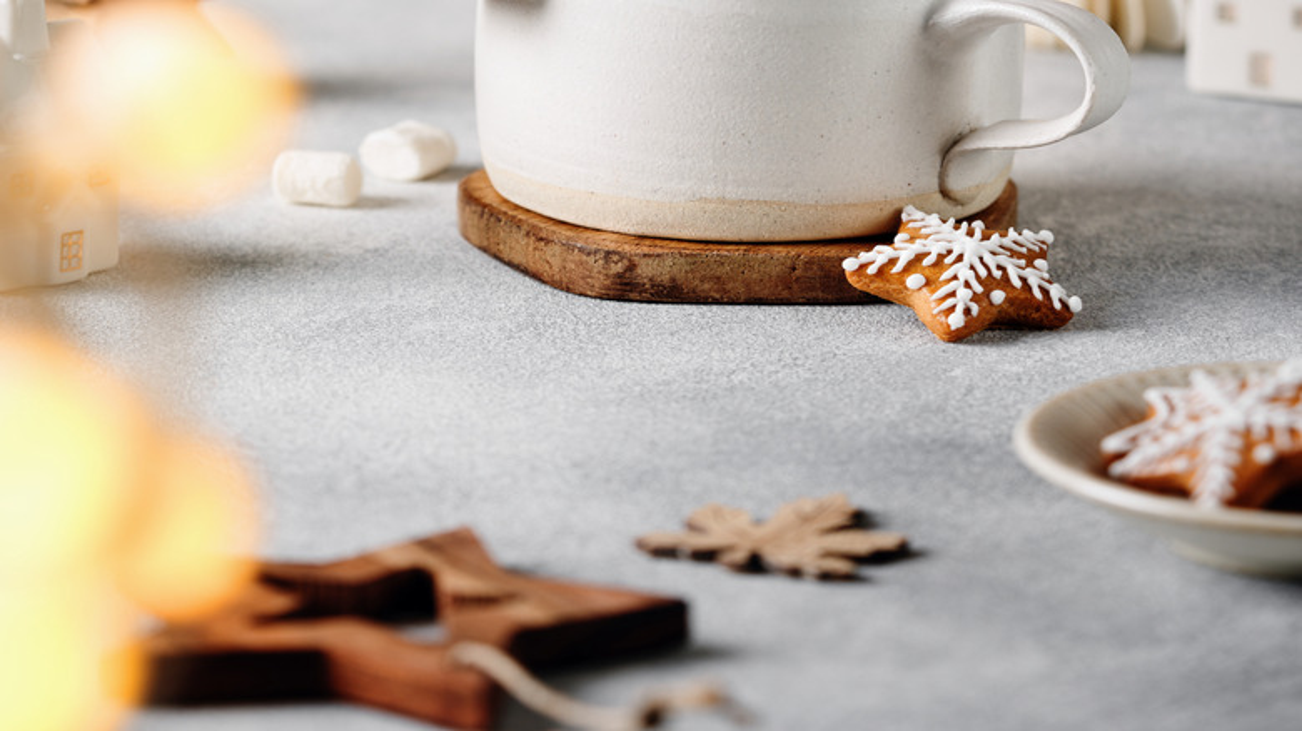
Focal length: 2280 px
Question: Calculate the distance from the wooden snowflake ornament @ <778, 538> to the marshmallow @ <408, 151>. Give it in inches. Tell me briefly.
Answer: Approximately 8 inches.

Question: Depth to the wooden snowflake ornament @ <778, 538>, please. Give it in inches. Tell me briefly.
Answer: Roughly 13 inches.

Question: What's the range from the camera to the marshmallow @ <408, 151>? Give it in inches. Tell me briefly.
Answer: The camera is 20 inches from the marshmallow @ <408, 151>.

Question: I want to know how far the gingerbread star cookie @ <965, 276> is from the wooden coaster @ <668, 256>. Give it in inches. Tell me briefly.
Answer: Roughly 2 inches.

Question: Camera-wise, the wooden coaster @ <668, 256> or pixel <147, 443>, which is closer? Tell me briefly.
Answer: Pixel <147, 443> is closest.

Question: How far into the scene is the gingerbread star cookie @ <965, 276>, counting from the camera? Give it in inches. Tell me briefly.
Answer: The camera is 16 inches from the gingerbread star cookie @ <965, 276>.

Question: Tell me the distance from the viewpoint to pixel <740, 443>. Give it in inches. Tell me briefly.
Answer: It's 14 inches away.

